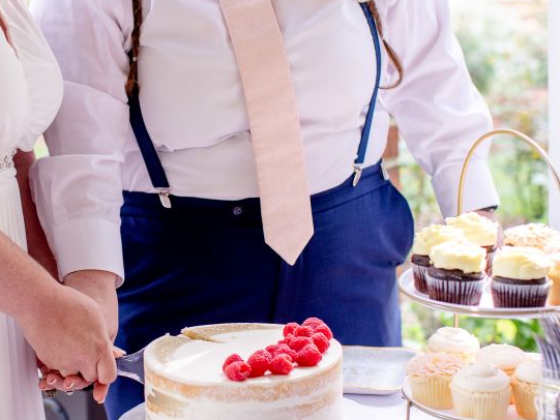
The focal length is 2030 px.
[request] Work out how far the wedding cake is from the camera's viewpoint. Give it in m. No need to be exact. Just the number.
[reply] 2.3
